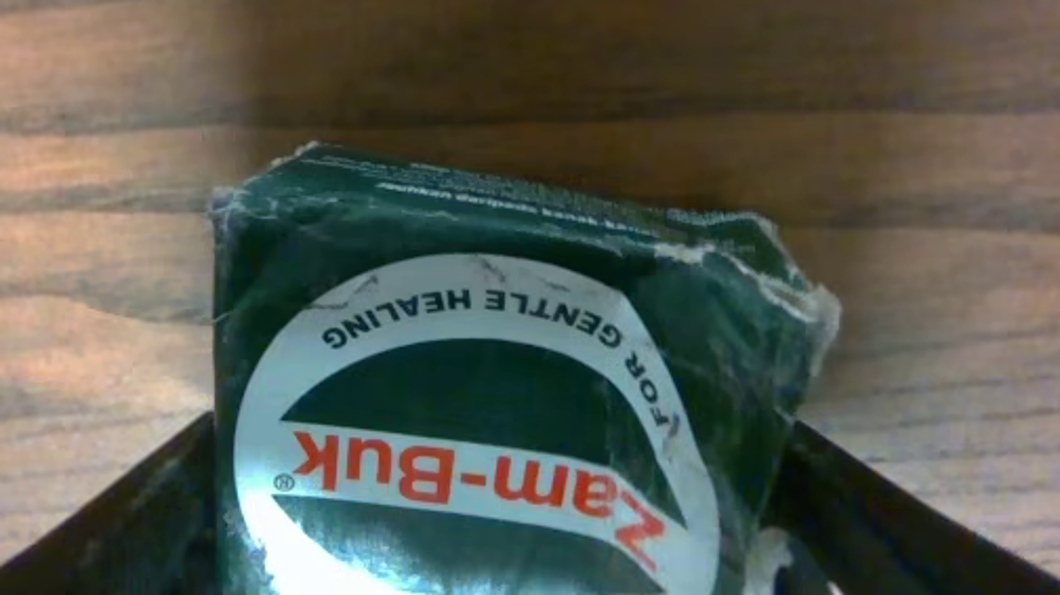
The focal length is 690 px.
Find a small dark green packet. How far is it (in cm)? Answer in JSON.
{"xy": [518, 352], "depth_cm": 6.8}
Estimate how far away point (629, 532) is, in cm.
7.0
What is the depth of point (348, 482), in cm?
7.2
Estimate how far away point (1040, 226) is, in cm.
8.5
